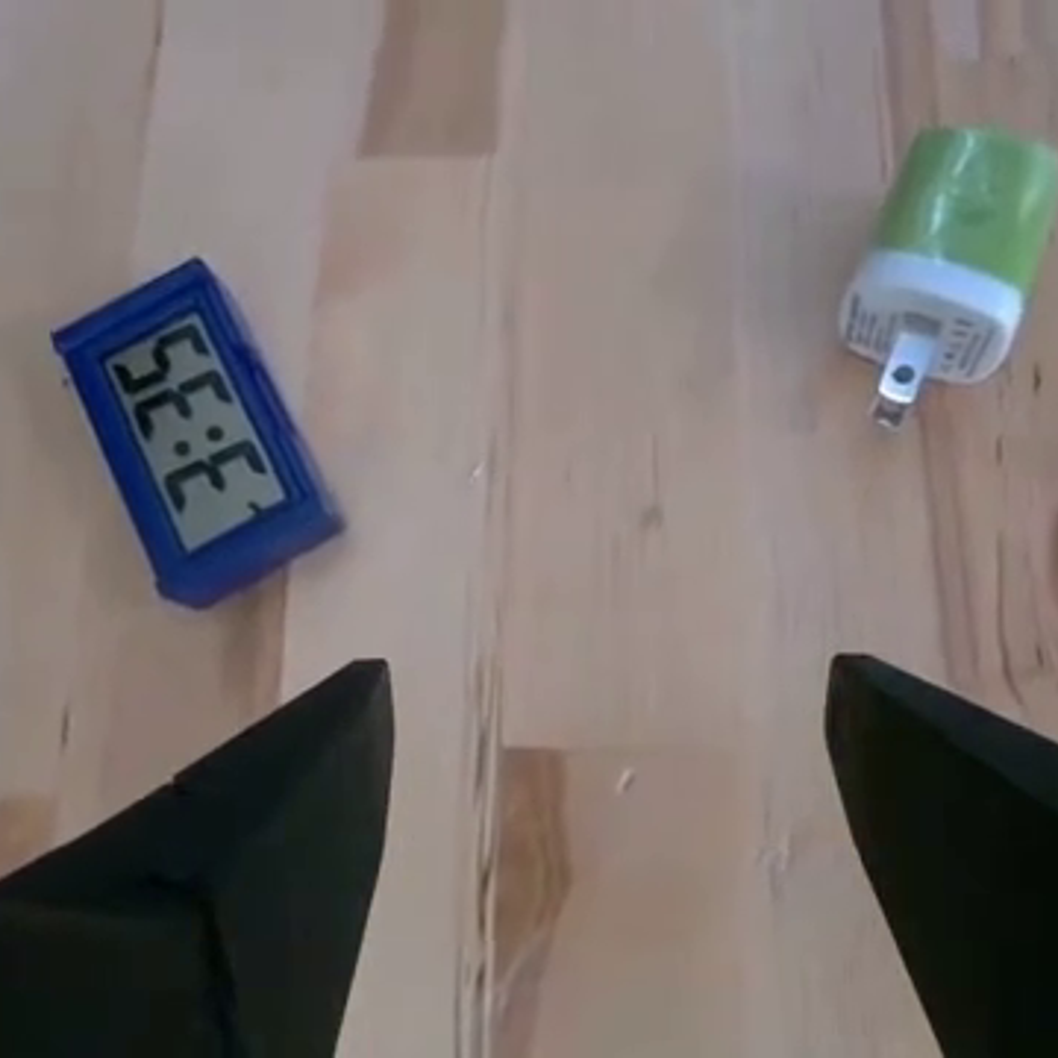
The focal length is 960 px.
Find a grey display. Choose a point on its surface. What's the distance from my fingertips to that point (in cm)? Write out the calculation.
Where the fingertips would meet: pixel (632, 691), depth ≈ 10.9 cm
Grey display: pixel (198, 436), depth ≈ 18.7 cm
Forward = object depth - fingertip depth = 18.7 - 10.9 = 7.8 cm
Right of the fingertips ≈ -7.8 cm
Down from the fingertips ≈ -3.7 cm
Straight-line distance = √(forward² + right² + down²) = √(7.8² + (-7.8)² + (-3.7)²) = 11.6 cm
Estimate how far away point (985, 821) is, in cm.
7.5
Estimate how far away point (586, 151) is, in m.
0.206
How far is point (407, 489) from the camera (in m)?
0.193
